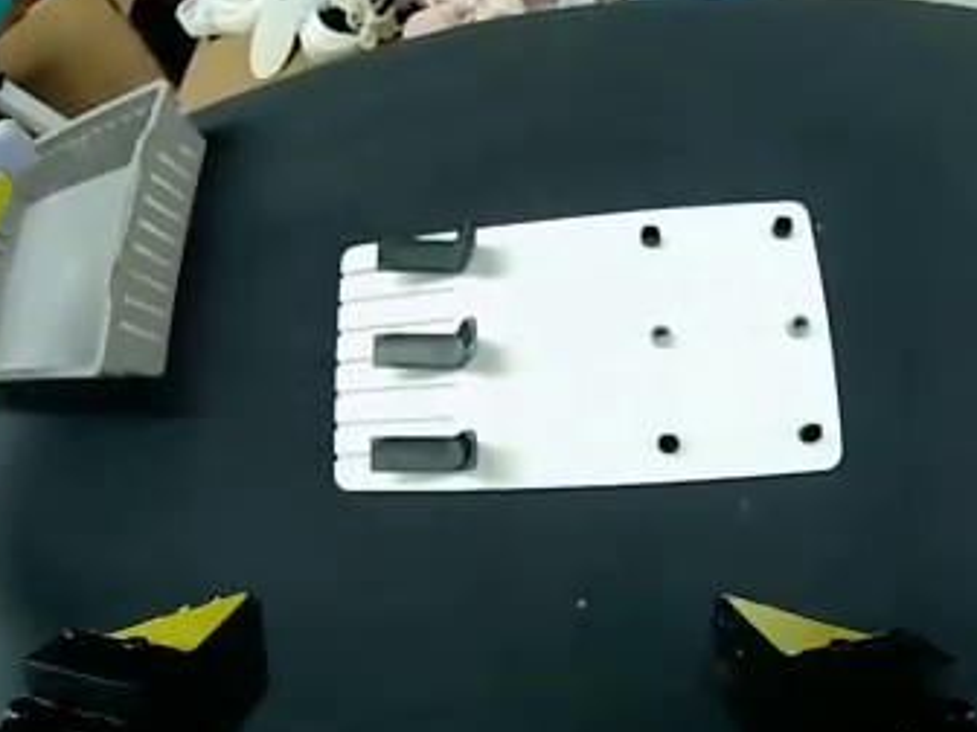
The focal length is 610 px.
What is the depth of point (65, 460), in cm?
46.0
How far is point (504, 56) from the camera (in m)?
0.409
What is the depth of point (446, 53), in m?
0.423
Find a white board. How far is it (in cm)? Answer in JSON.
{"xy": [710, 352], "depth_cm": 32.7}
